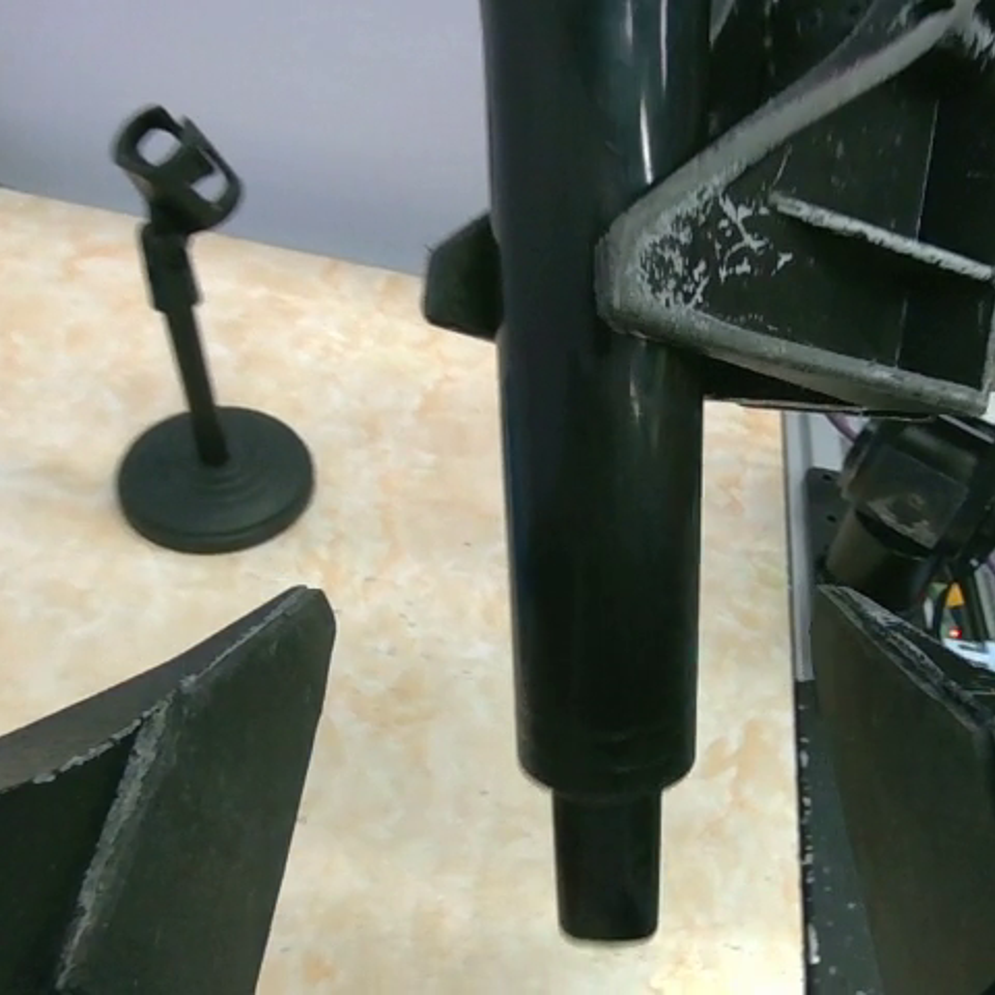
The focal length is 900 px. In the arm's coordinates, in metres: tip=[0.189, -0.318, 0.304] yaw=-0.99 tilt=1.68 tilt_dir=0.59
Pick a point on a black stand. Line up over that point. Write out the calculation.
Black stand: at (216, 467)
Where the gripper would land: (569, 613)
Offset right in the picture: about -0.181 m
Offset up in the picture: about 0.300 m
Picture right, in the arm's axes = (cos(yaw), sin(yaw)) = (cos(-0.99), sin(-0.99)) = (0.549, -0.836)
Picture up, in the arm's axes = (-sin(yaw), cos(yaw)) = (0.836, 0.549)
Move = offset right * picture right + offset up * picture up = -0.181 * (0.549, -0.836) + 0.300 * (0.836, 0.549) = (0.151, 0.316) m
Target = tip + move = (0.189, -0.318) + (0.151, 0.316) = (0.340, -0.002) m
Length of the move = sqrt(0.151^2 + 0.316^2) = 0.350 m
Lined up before moving (within 0.02 m)? 0.350 >= 0.02, so no
